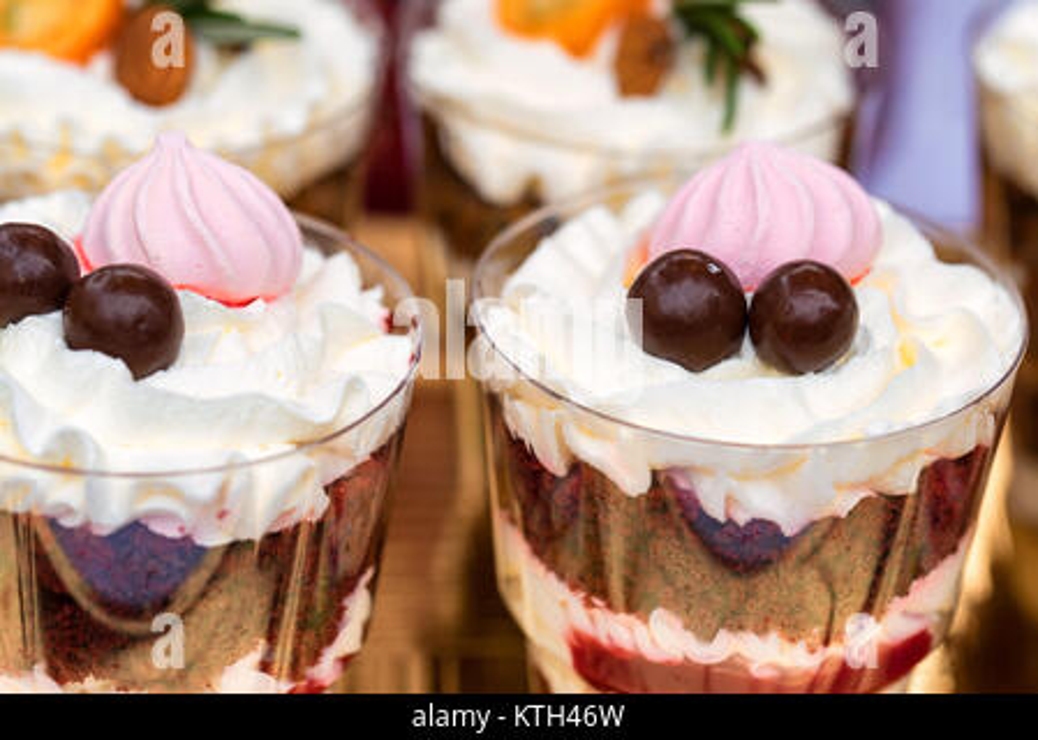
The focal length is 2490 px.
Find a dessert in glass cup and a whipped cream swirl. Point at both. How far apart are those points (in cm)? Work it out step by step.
Dessert in glass cup: pixel (738, 431), depth ≈ 33.2 cm
Whipped cream swirl: pixel (740, 396), depth ≈ 33.3 cm
Gap across the image ≈ 0.5 cm
Depth gap = 33.3 - 33.2 = 0.1 cm
Total distance = √(gap across the image² + depth gap²) = √(0.5² + 0.1²) = 0.5 cm
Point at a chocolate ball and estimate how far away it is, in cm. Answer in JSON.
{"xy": [687, 311], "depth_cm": 33.5}
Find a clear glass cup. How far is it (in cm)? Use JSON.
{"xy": [706, 567], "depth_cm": 33.5}
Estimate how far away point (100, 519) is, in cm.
31.7
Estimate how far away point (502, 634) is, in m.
0.403
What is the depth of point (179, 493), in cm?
31.7
